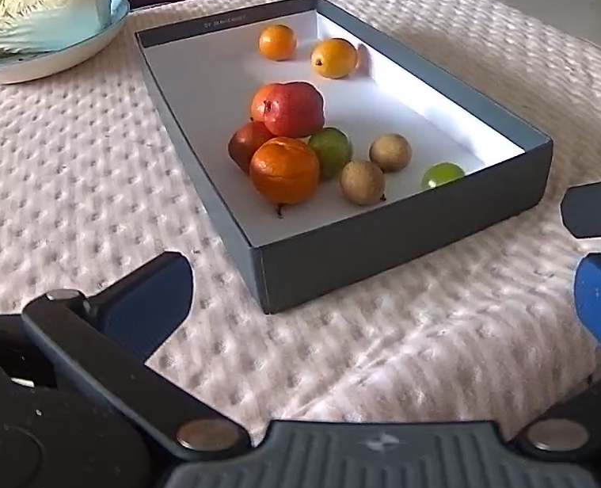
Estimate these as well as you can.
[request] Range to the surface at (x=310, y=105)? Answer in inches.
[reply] 13.2 in
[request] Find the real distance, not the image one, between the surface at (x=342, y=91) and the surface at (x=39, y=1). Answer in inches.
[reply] 11.9 in
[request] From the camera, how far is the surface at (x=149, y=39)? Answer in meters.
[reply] 0.463 m
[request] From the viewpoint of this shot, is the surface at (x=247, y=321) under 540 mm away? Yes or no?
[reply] yes
